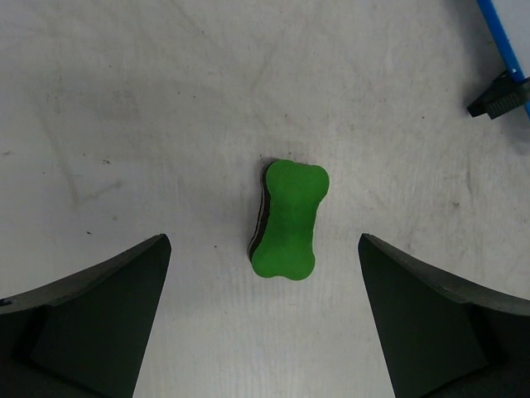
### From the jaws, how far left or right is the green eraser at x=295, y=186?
18 millimeters to the right

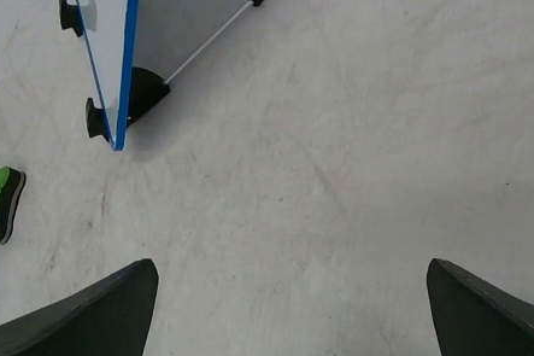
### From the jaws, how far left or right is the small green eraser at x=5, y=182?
265 millimeters to the left

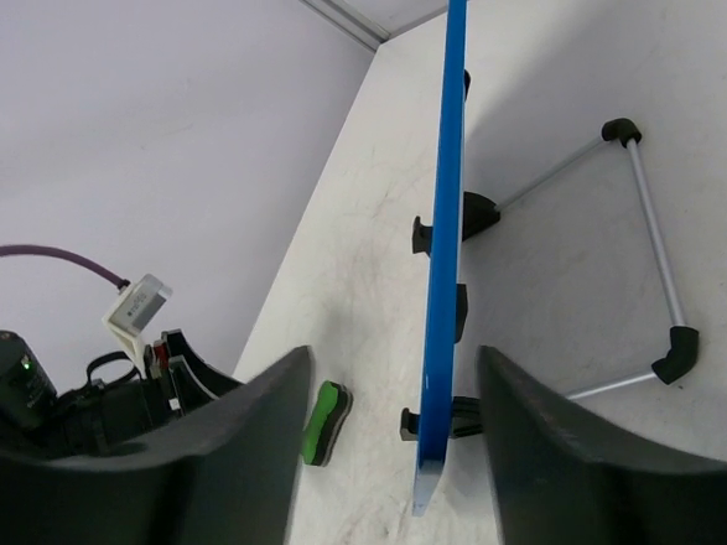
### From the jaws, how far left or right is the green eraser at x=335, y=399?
53 millimeters to the left

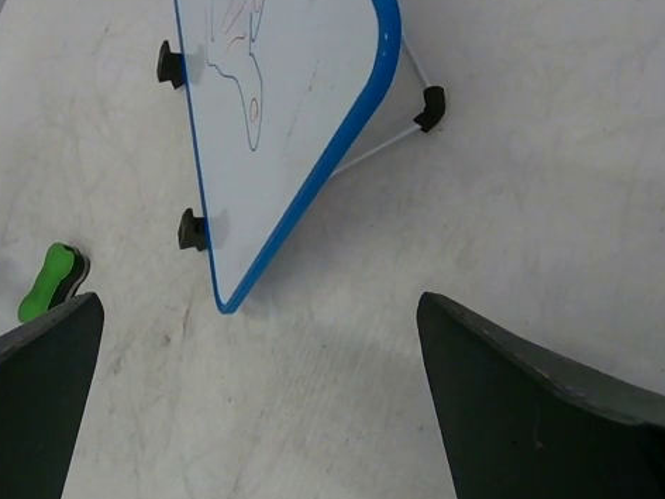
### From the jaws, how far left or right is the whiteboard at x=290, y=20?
13 millimeters to the right

